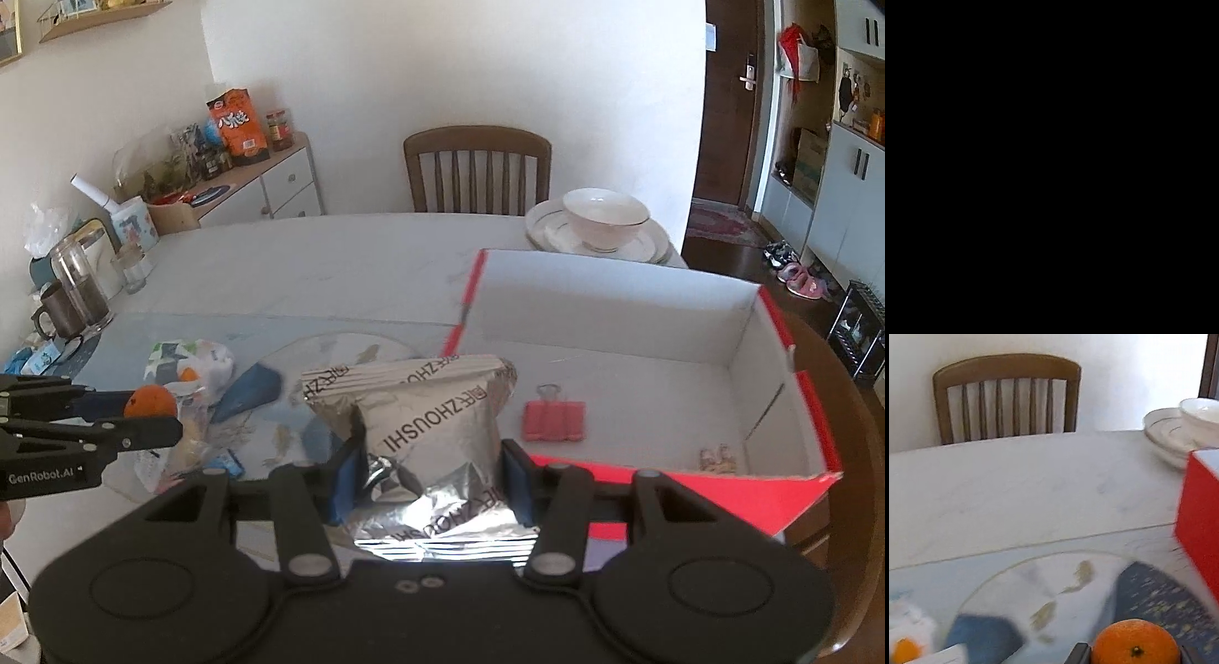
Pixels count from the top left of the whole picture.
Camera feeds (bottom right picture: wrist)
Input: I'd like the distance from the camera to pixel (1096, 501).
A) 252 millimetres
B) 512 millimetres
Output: B
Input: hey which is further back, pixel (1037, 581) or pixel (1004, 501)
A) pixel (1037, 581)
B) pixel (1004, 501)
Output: B
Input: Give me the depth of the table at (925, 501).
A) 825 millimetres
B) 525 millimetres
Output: B
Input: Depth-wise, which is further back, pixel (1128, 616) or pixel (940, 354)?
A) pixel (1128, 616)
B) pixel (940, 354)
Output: B
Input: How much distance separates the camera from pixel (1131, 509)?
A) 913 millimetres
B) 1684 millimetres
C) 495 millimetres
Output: C
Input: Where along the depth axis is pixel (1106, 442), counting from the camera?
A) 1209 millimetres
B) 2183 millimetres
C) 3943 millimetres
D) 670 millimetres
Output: D
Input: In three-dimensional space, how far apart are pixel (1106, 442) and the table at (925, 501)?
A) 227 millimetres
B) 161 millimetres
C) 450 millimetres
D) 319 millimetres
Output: D
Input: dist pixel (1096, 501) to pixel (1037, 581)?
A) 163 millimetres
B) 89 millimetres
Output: A
